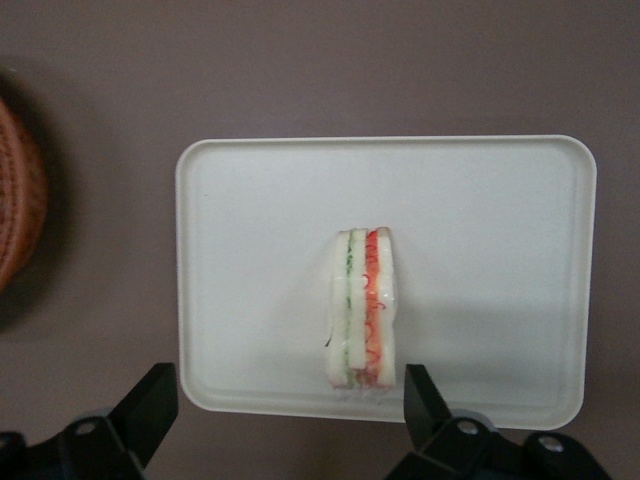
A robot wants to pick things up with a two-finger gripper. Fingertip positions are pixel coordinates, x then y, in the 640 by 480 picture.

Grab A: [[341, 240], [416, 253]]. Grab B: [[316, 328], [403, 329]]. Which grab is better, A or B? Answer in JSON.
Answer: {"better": "B", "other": "slips"}

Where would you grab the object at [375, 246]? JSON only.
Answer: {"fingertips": [[320, 322], [405, 330]]}

